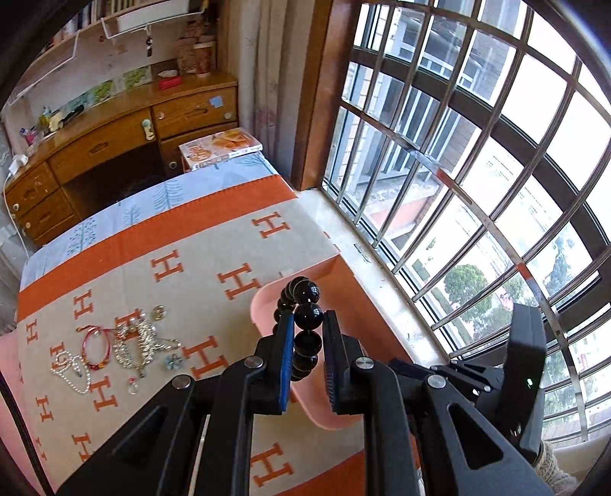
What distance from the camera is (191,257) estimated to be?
12.59 inches

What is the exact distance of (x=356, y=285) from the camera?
28.2cm

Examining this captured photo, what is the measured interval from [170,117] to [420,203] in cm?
90.6

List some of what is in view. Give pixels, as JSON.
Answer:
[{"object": "silver chain", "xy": [139, 345]}, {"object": "black bead bracelet", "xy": [306, 328]}, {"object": "pearl necklace", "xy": [73, 372]}, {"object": "barred window", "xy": [477, 152]}, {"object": "red cord bracelet", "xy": [96, 345]}]

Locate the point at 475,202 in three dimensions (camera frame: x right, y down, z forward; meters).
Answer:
(0.376, -0.125, 0.406)

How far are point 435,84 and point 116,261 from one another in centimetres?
73.8

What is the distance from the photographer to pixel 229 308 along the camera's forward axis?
11.31 inches

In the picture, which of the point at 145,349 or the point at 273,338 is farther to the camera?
the point at 145,349

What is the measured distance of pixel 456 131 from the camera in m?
0.385

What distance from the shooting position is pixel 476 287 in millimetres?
478

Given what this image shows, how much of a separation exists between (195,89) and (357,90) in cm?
57.6

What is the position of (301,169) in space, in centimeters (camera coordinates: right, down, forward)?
(-1.2, -35.2, 88.2)

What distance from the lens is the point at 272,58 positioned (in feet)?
2.025

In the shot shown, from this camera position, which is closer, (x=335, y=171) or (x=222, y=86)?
(x=222, y=86)

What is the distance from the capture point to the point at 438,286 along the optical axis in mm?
608

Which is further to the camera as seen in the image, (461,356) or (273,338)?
(461,356)

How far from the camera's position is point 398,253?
29.12 inches

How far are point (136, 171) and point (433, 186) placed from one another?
1061 millimetres
